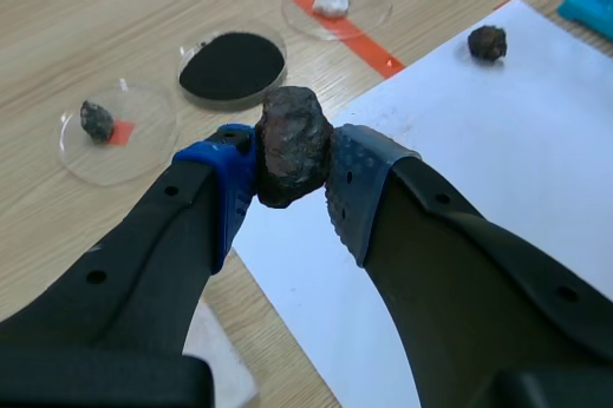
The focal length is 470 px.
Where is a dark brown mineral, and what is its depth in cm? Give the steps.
Pixel: (487, 41)
Edge pixels: (487, 26), (487, 60)
Span in the image = 60 - 26 = 34 px
Physical span: about 2.4 cm
Distance from the camera = focal length * physical span / span in the image = 470 * 2.4 / 34 = 33.2 cm
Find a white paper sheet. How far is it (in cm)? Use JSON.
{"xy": [517, 132], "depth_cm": 29.9}
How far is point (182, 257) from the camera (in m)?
0.096
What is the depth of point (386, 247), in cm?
10.7
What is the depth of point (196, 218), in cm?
10.3
